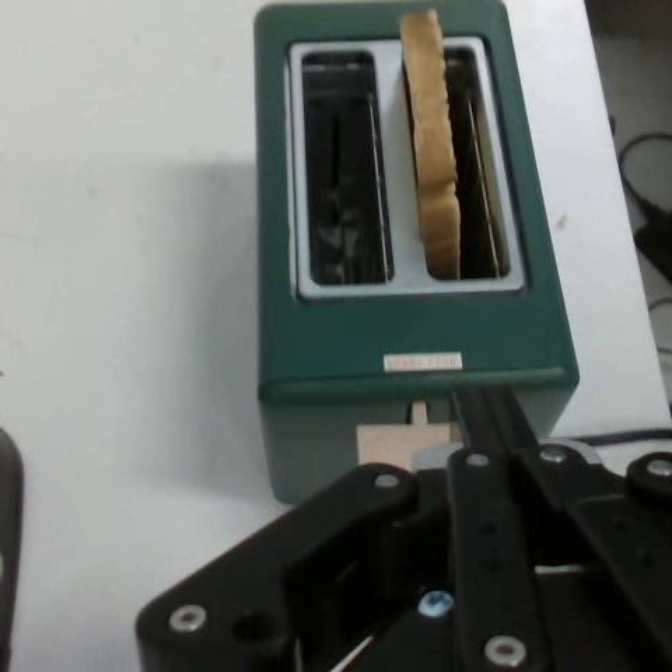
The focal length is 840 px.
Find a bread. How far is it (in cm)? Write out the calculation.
Pixel: (420, 28)
Edges: (415, 147), (451, 143)
Size in the image = sqrt((451 - 415)^2 + (147 - 143)^2) = 36 px
Real size ≈ 1.4 cm
Distance from the camera = focal length * real size / size in the image = 840 * 1.4 / 36 = 32.7 cm
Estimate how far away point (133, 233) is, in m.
0.55
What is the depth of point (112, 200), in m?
0.56
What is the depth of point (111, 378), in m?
0.50
